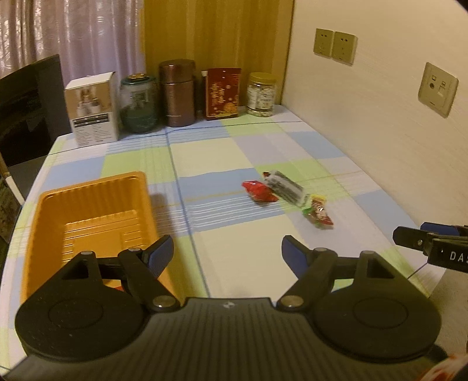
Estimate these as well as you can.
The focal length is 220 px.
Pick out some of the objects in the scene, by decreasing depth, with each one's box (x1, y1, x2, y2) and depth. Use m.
plastic jar yellow lid: [249, 72, 276, 85]; 0.638 m
red paper packet: [205, 68, 241, 120]; 0.600 m
brown metal canister: [159, 59, 195, 127]; 0.547 m
green glass jar: [120, 73, 157, 134]; 0.538 m
wall socket: [313, 29, 334, 57]; 0.515 m
white cardboard box: [65, 72, 119, 147]; 0.458 m
wall socket: [331, 32, 357, 64]; 0.440 m
clear plastic snack packet: [263, 171, 308, 207]; 0.398 m
red wrapped candy: [242, 181, 279, 202]; 0.378 m
red wrapped candy: [302, 195, 333, 227]; 0.355 m
orange plastic basket: [21, 171, 158, 302]; 0.353 m

